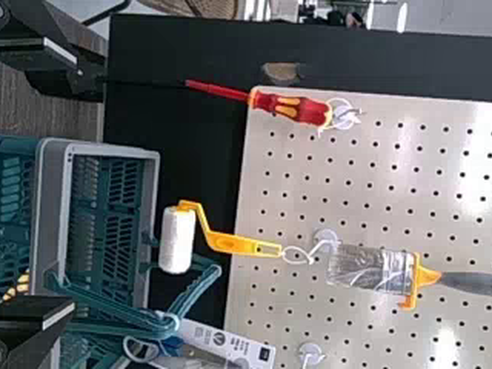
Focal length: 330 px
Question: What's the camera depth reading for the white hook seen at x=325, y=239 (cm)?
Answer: 48.0cm

